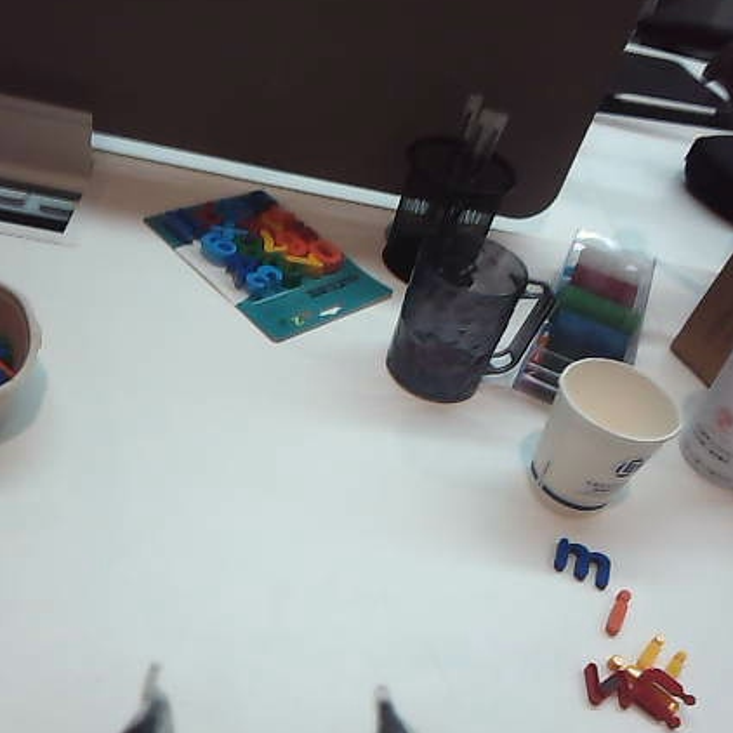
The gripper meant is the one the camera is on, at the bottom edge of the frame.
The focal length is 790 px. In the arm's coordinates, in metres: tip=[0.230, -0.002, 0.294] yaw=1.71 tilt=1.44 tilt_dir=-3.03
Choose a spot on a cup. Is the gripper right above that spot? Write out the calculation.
Cup: pixel (593, 403)
Where the gripper would land: below the image
Offset right in the image ~ 0.205 m
Offset up in the image ~ 0.345 m
Image right, in the arm's axes = (cos(yaw), sin(yaw)) = (cos(1.71), sin(1.71)) = (-0.139, 0.990)
Image up, in the arm's axes = (-sin(yaw), cos(yaw)) = (-0.990, -0.139)
Move = offset right * image right + offset up * image up = 0.205 * (-0.139, 0.990) + 0.345 * (-0.990, -0.139) = (-0.370, 0.155) m
Target = tip + move = (0.230, -0.002) + (-0.370, 0.155) = (-0.140, 0.153) m
Length of the move = sqrt((-0.370)**2 + 0.155**2) = 0.401 m
Lined up (within 0.02 m)? 0.401 >= 0.02, so no
